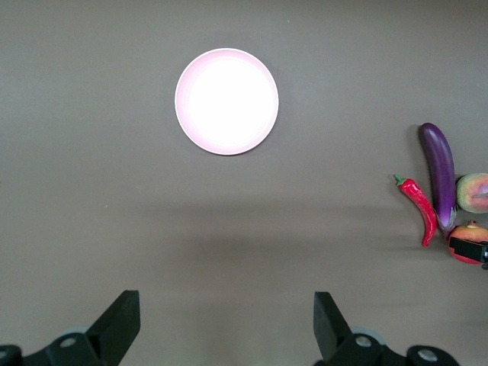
> I need the width of the pink plate.
Options: 19.6 centimetres | 32.0 centimetres | 12.0 centimetres | 7.4 centimetres
19.6 centimetres
> Length of the straight line joining the fruit at <471, 187> and the pink plate at <226, 95>?
Options: 50.2 centimetres | 24.8 centimetres | 17.5 centimetres | 35.3 centimetres
50.2 centimetres
> How far does the camera sit from the fruit at <471, 187>?
Options: 55.8 centimetres | 27.0 centimetres
55.8 centimetres
> Based on this photo, what's the distance between the eggplant at <438, 152> and the red chili pepper at <407, 186>?
Options: 4.3 centimetres | 8.4 centimetres | 16.2 centimetres | 2.2 centimetres
8.4 centimetres
